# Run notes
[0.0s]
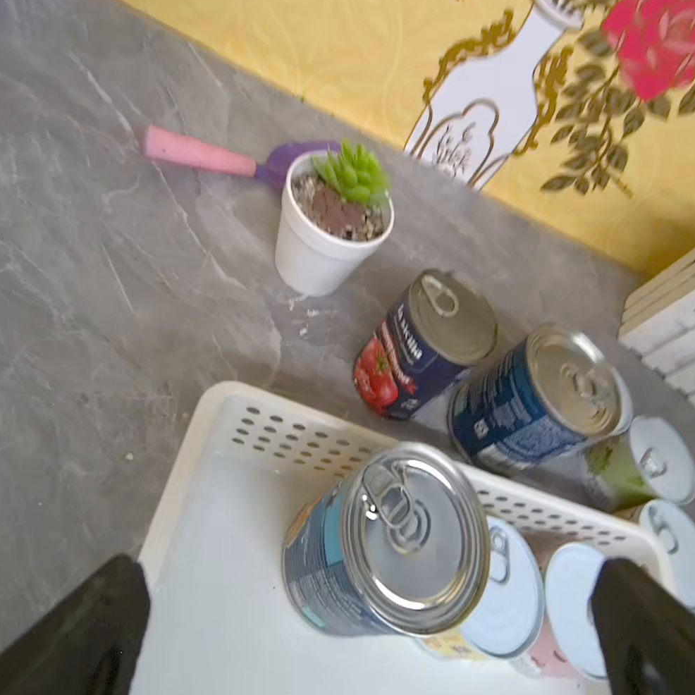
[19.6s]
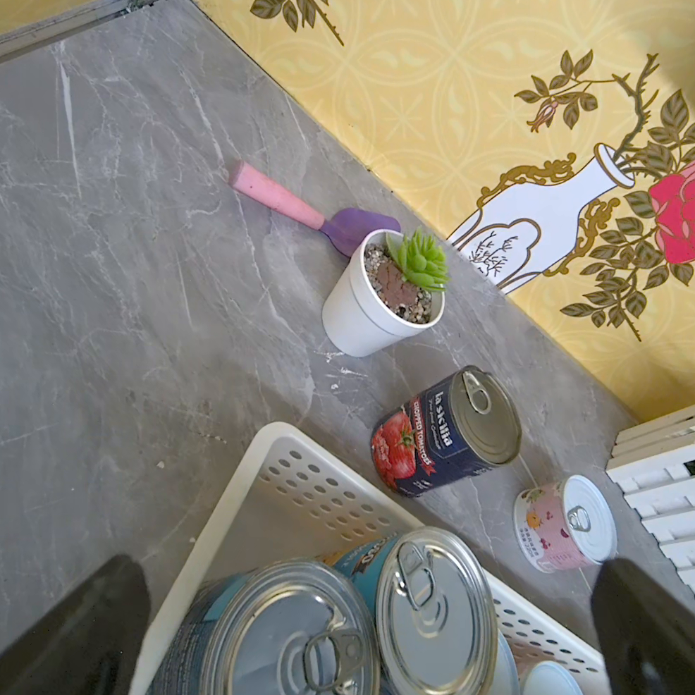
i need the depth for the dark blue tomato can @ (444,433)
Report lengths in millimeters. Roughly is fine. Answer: 350 millimeters
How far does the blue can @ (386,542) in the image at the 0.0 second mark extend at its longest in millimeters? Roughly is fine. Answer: 123 millimeters
